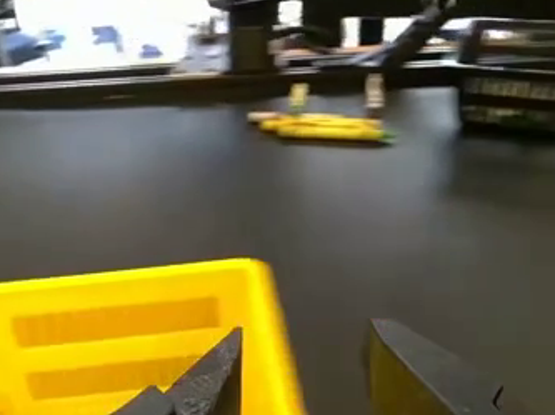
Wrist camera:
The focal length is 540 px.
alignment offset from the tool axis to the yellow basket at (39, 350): 0.087 metres left; 0.051 metres down
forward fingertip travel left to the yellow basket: 0.083 metres
